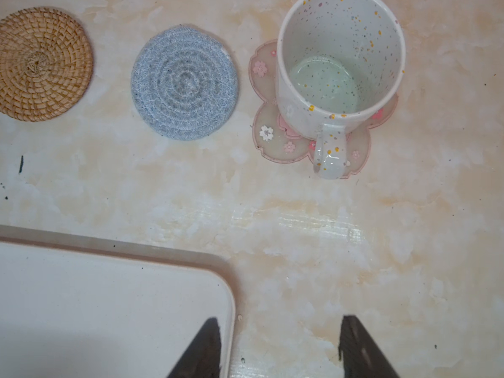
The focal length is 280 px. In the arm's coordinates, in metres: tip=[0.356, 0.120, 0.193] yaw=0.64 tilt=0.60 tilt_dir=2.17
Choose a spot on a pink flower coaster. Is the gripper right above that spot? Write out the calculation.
Pink flower coaster: pixel (283, 146)
Spot straight below the gripper: (272, 254)
Gap right in the picture ~ 0.011 m
Gap up in the picture ~ 0.099 m
Picture right, in the arm's axes = (cos(yaw), sin(yaw)) = (cos(0.64), sin(0.64)) = (0.802, 0.597)
Picture up, in the arm's axes = (-sin(yaw), cos(yaw)) = (-0.597, 0.802)
Move = gap right * picture right + gap up * picture up = 0.011 * (0.802, 0.597) + 0.099 * (-0.597, 0.802) = (-0.050, 0.086) m
Goal = tip + move = (0.356, 0.120) + (-0.050, 0.086) = (0.306, 0.206) m
Length of the move = sqrt((-0.050)**2 + 0.086**2) = 0.099 m
Lined up (within 0.02 m)? 0.099 >= 0.02, so no
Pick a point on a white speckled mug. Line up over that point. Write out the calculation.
White speckled mug: pixel (339, 44)
Spot straight below the gripper: (272, 254)
Gap right in the picture ~ 0.062 m
Gap up in the picture ~ 0.180 m
Picture right, in the arm's axes = (cos(yaw), sin(yaw)) = (cos(0.64), sin(0.64)) = (0.802, 0.597)
Picture up, in the arm's axes = (-sin(yaw), cos(yaw)) = (-0.597, 0.802)
Move = gap right * picture right + gap up * picture up = 0.062 * (0.802, 0.597) + 0.180 * (-0.597, 0.802) = (-0.058, 0.181) m
Goal = tip + move = (0.356, 0.120) + (-0.058, 0.181) = (0.298, 0.301) m
Length of the move = sqrt((-0.058)**2 + 0.181**2) = 0.190 m
Lined up before moving (within 0.02 m)? 0.190 >= 0.02, so no
